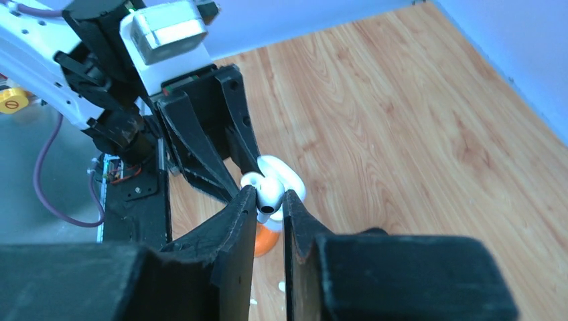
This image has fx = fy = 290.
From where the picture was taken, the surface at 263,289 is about 0.444 m away.
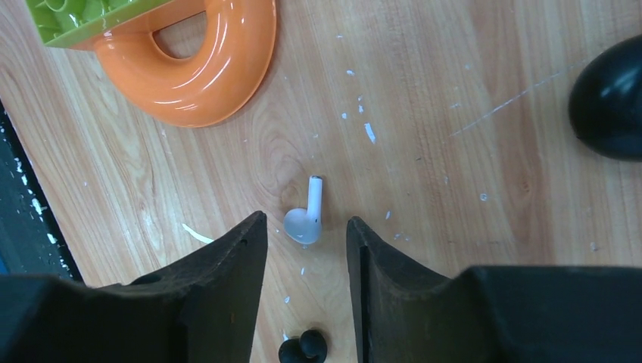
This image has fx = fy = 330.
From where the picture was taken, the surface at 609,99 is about 0.098 m away.
